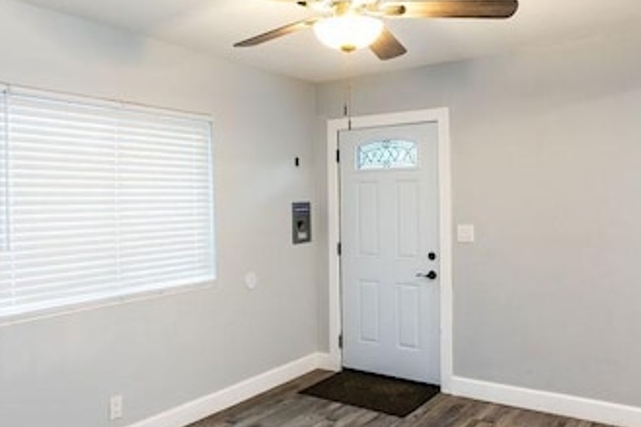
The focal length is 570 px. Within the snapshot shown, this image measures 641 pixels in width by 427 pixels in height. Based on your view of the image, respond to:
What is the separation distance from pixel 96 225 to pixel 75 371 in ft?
2.61

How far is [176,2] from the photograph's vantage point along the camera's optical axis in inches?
112

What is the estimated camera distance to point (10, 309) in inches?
113

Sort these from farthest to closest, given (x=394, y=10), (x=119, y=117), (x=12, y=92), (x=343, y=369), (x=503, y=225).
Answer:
(x=343, y=369)
(x=503, y=225)
(x=119, y=117)
(x=12, y=92)
(x=394, y=10)

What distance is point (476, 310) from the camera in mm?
4101

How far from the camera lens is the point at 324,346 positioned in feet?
16.0

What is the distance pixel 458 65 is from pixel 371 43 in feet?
6.34

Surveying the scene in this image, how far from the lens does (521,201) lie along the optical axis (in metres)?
3.88

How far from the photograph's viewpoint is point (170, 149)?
3656 millimetres

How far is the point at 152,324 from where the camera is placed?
3540mm

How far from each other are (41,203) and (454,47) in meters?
2.68

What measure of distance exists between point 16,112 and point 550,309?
134 inches

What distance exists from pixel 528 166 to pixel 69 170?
2873 millimetres

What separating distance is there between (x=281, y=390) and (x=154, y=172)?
6.30ft

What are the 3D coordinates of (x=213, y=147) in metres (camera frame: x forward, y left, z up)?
(3.94, 0.74, 0.46)

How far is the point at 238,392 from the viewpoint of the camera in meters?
4.10

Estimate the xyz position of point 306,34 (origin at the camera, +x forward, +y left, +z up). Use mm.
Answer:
(3367, 80, 1071)

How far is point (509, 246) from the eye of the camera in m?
3.94

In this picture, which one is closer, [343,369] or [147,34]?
[147,34]

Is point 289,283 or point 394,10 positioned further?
point 289,283

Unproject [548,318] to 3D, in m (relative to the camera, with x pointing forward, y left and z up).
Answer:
(3.80, -1.53, -0.70)

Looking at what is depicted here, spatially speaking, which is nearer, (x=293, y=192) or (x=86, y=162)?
(x=86, y=162)

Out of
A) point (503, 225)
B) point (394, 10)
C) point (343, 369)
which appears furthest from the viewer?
point (343, 369)
